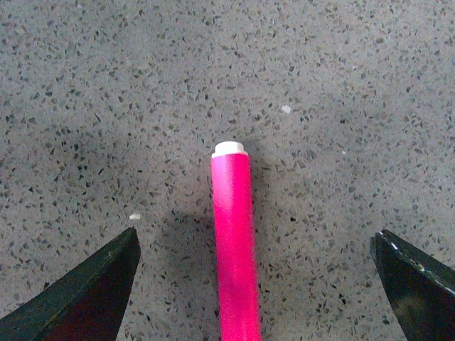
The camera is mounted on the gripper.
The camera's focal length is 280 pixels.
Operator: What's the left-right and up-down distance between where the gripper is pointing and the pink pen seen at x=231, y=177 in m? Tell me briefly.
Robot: 0.006 m left and 0.015 m up, then it's aligned.
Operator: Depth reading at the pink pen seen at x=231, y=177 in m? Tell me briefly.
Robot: Around 0.107 m.
